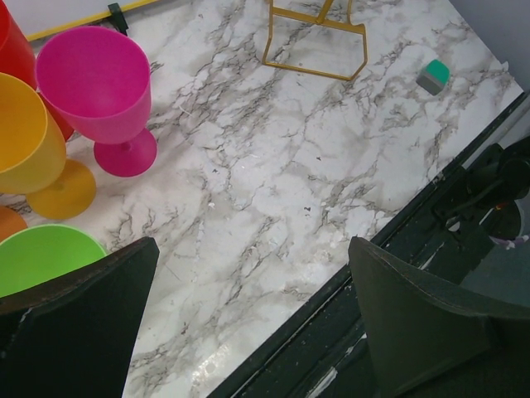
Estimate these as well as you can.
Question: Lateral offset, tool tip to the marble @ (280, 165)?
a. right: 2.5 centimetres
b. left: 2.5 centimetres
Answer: a

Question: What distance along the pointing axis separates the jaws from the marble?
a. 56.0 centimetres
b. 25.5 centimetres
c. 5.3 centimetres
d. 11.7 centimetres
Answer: b

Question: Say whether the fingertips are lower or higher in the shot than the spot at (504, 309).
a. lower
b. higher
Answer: b

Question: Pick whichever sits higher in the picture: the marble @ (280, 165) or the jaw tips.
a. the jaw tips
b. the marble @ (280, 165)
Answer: b

